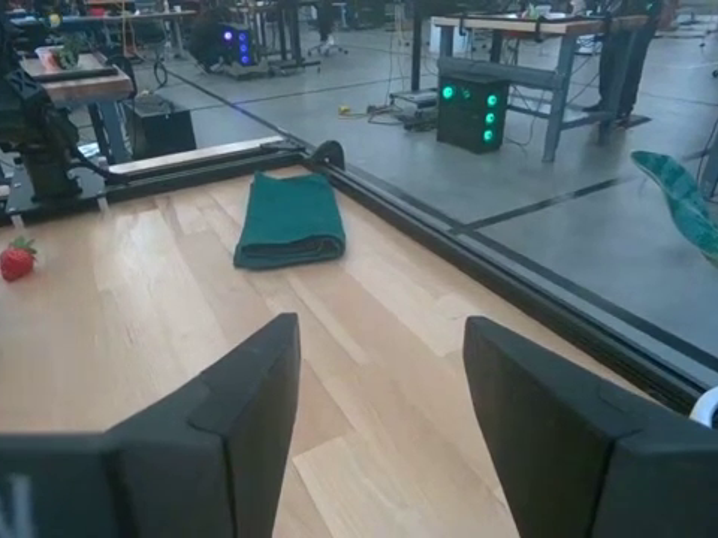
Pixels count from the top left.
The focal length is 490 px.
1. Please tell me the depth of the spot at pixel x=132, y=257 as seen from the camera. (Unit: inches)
21.4
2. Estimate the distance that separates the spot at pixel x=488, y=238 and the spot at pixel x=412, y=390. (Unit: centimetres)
200.9
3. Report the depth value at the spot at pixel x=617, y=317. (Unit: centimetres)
174.2
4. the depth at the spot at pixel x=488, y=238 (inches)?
89.6
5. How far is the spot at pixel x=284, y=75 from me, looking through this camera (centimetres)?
469.2
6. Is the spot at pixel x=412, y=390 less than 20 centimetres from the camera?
No.
